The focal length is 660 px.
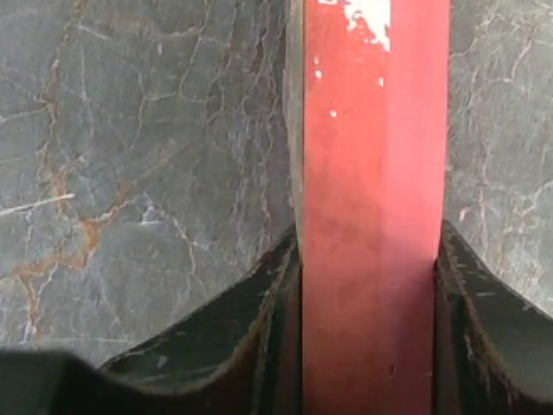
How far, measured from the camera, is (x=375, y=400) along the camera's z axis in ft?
0.390

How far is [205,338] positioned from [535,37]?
137 millimetres

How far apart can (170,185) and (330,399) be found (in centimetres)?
10.2

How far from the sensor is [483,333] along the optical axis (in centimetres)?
8.3

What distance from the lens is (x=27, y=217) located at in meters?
0.214

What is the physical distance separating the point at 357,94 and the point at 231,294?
0.038 m

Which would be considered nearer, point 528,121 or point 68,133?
point 528,121

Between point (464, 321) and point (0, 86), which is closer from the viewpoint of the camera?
point (464, 321)

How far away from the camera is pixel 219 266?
0.207 metres

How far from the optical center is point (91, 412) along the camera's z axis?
4.1cm

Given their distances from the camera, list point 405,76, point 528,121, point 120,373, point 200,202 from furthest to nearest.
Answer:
point 200,202, point 528,121, point 405,76, point 120,373

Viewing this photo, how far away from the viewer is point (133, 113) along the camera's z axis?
0.201 m

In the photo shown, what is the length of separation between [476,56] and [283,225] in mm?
76

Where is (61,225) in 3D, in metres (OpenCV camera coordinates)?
(-0.064, 0.005, 0.212)

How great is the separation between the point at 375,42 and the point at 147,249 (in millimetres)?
124

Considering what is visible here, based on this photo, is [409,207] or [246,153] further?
[246,153]

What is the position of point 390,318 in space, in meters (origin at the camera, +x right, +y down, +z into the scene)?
(0.020, 0.019, 0.116)

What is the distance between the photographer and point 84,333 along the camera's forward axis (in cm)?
21.9

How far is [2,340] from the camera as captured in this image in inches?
8.82

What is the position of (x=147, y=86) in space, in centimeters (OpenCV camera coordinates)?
(-3.7, -3.6, 19.8)

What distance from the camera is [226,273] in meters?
0.207

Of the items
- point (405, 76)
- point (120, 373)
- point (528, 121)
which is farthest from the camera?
point (528, 121)
